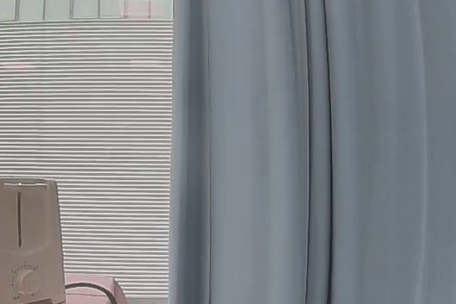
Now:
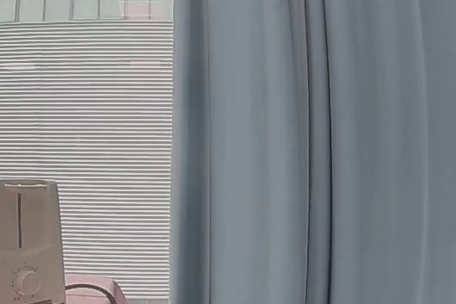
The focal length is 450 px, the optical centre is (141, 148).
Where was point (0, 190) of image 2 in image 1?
[0, 189]
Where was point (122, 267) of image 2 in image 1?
[122, 265]
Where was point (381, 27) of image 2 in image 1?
[381, 25]
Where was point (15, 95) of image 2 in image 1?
[14, 95]
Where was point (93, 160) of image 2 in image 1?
[93, 159]
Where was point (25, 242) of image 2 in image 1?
[25, 241]
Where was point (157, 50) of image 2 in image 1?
[157, 50]
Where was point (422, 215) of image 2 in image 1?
[422, 214]
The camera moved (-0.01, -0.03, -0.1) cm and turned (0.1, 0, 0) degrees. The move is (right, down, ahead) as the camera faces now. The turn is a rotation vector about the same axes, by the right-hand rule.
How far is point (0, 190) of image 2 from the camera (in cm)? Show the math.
Same point in image 1: (0, 189)
Lens distortion: small
Without the rotation = (0, 189) rotated by (-0.1, 0, 0) degrees = (0, 190)
Parallax in x = 0 − 0 = 0 px, too small to triangulate
Depth by eye ≈ 51.3 cm
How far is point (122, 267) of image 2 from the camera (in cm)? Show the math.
Same point in image 1: (122, 265)
Lens distortion: small
Without the rotation = (122, 265) rotated by (-0.1, 0, 0) degrees = (122, 266)
Parallax in y = 266 − 267 = -1 px, too small to triangulate
Depth by eye ≈ 105.4 cm
